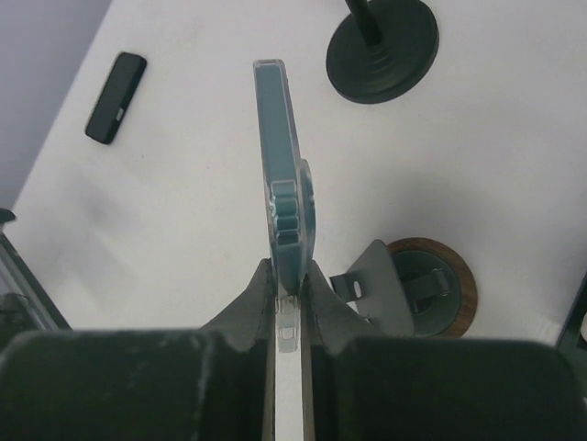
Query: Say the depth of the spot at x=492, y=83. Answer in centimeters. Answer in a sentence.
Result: Along the camera's viewing axis, the spot at x=492, y=83 is 30.4 cm out.
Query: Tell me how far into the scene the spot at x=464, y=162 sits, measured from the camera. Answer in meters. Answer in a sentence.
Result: The distance from the camera to the spot at x=464, y=162 is 0.303 m.
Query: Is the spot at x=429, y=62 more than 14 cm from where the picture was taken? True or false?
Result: True
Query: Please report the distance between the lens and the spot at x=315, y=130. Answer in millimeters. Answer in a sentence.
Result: The spot at x=315, y=130 sits 381 mm from the camera.
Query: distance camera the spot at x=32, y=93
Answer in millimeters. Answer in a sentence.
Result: Measured from the camera, the spot at x=32, y=93 is 686 mm away.
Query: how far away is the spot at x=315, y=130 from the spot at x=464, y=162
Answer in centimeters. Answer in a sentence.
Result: distance from the spot at x=464, y=162 to the spot at x=315, y=130 is roughly 15.3 cm
